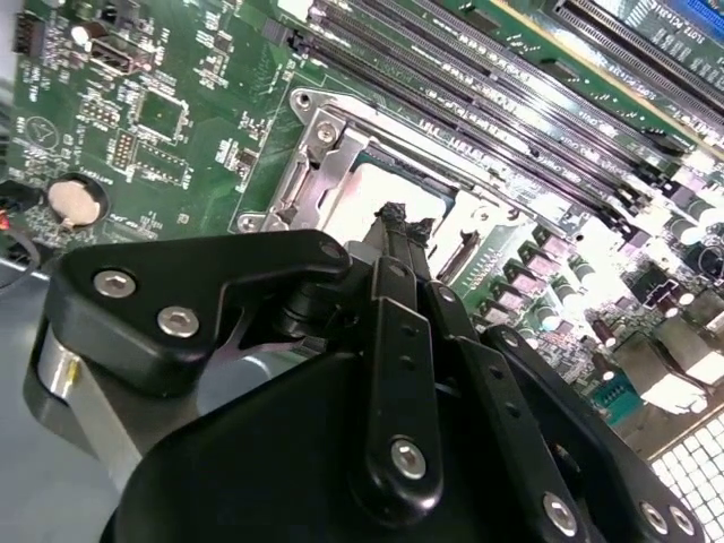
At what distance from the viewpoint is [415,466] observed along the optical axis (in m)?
0.062

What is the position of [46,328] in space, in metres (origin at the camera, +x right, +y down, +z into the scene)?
(-0.051, 0.010, 0.072)

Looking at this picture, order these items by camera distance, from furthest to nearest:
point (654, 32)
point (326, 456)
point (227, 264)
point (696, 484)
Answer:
point (696, 484), point (654, 32), point (227, 264), point (326, 456)

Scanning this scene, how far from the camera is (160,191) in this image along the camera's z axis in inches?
7.19

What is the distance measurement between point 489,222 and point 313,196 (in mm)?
71

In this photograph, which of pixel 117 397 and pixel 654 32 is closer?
pixel 117 397

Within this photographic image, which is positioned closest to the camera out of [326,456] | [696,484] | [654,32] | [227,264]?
[326,456]

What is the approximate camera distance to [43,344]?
7.4cm

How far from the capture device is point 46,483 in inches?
10.65

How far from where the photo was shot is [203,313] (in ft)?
0.246

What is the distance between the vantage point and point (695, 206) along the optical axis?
0.178 m

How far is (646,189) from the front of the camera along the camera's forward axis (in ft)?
0.542

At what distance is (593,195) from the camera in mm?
175

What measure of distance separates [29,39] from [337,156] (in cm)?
11.1

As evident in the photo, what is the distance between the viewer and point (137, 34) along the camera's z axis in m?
0.152

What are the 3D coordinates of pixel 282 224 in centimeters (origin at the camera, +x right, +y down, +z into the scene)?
(-3.2, -1.8, 18.3)

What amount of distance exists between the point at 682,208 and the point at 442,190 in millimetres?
100

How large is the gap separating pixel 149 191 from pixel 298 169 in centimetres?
6.4

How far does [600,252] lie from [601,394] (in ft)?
0.282

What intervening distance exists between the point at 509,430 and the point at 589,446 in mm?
28

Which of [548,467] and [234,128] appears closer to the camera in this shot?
[548,467]

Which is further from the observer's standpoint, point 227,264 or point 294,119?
point 294,119

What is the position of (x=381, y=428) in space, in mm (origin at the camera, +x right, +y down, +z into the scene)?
(3, 23, 65)
